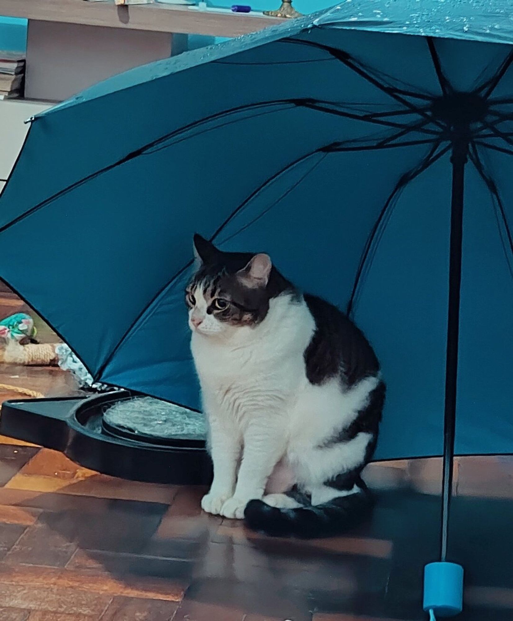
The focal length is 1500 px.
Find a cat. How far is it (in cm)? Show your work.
Position in the image: (282, 398)
Edges: (237, 254), (324, 535)
Apparent size = √((324 - 237)² + (535 - 254)²) = 294 px
True size ≈ 38.0 cm
Depth = focal length · true size / apparent size = 1500 · 38.0 / 294 = 193.9 cm
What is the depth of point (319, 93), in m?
1.683
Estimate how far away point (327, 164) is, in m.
1.836
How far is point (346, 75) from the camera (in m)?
1.637
